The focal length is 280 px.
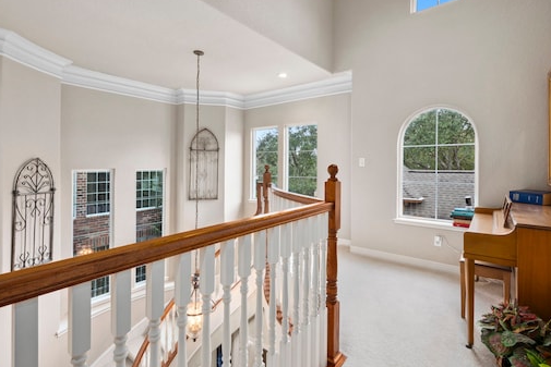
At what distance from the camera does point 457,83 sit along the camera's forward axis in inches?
122

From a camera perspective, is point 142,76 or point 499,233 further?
point 142,76

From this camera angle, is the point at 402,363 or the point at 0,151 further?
the point at 0,151

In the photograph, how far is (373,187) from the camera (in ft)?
12.5

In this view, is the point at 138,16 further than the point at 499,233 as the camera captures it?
Yes

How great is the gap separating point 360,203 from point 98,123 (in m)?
4.23

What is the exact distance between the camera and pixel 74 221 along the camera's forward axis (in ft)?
14.7

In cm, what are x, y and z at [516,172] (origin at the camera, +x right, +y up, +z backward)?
(248, 12, -283)

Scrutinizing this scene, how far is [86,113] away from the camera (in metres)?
4.36

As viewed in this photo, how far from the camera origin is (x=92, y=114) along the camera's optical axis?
4.42m

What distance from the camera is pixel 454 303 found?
2.59 meters

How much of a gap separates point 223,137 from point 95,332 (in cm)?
373

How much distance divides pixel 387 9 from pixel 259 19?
189 cm

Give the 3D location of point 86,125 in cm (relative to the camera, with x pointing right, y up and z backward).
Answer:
(-290, 91, -437)

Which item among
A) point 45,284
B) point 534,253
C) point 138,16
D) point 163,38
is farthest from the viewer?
point 163,38

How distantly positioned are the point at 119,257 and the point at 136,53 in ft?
11.5

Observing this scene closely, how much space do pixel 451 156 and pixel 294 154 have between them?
2739 millimetres

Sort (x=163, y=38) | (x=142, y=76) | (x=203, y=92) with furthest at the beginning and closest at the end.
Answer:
(x=203, y=92)
(x=142, y=76)
(x=163, y=38)

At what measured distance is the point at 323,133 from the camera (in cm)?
487

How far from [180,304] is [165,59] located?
357 cm

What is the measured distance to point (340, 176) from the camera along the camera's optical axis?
4670 millimetres

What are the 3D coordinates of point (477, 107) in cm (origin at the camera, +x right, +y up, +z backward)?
(223, 85, -301)

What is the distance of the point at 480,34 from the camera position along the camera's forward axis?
2941mm
